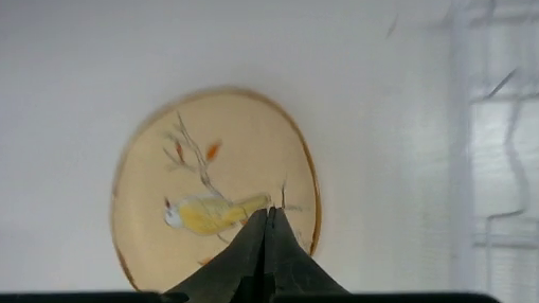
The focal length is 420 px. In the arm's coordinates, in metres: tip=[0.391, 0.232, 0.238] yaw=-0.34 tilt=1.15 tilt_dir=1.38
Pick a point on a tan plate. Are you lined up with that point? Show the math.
Tan plate: at (221, 156)
Where the gripper would land if lowered straight down: (361, 248)
Error right in the image ≈ -0.118 m
Error up in the image ≈ 0.084 m
Image right, in the arm's axes = (cos(yaw), sin(yaw)) = (cos(-0.34), sin(-0.34)) = (0.943, -0.333)
Image up, in the arm's axes = (-sin(yaw), cos(yaw)) = (0.333, 0.943)
Move = error right × image right + error up × image up = -0.118 × (0.943, -0.333) + 0.084 × (0.333, 0.943) = (-0.083, 0.119) m
New position = tip + move = (0.391, 0.232) + (-0.083, 0.119) = (0.308, 0.351) m
Length of the move = √((-0.083)² + 0.119²) = 0.145 m
Lined up (within 0.02 m)? 0.145 ≥ 0.02, so no
